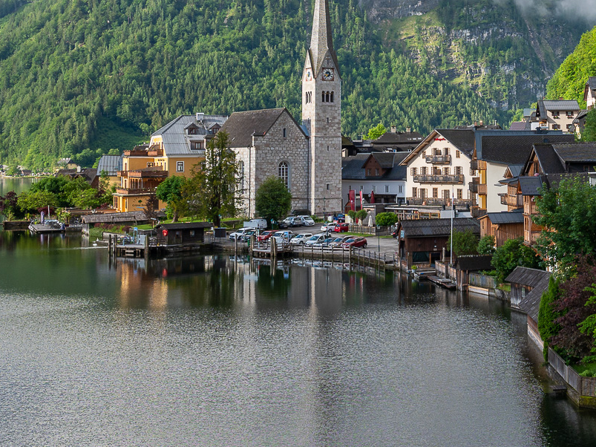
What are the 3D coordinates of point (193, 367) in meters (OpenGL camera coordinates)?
(-4.61, -6.50, -46.72)

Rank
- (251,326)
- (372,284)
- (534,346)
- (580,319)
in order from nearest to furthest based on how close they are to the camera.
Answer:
(580,319) → (534,346) → (251,326) → (372,284)

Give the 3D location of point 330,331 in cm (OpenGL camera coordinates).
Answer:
(179, -575, -5426)

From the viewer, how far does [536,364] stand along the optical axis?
140 feet

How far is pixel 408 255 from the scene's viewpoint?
3035 inches

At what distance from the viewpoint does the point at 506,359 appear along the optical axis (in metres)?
44.0

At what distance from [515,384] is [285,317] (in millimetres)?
22516

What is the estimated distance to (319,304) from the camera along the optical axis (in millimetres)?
64383

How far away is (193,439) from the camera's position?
35.0 m

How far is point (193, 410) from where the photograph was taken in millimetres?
38996

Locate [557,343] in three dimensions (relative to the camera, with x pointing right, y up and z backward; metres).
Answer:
(9.96, -4.63, -38.22)

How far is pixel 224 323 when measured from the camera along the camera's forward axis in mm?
58514

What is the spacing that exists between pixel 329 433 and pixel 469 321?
70.6 feet

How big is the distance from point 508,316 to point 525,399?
60.6ft

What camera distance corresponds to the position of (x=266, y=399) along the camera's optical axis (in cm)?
4003

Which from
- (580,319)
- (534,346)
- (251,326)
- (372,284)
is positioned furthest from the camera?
(372,284)

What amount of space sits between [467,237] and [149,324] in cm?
2576

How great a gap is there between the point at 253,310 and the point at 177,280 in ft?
58.7

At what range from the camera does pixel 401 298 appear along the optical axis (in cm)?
6456

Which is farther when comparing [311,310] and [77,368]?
[311,310]

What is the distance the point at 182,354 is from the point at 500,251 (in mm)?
24221

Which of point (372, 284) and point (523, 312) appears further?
point (372, 284)

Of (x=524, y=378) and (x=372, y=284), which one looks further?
(x=372, y=284)
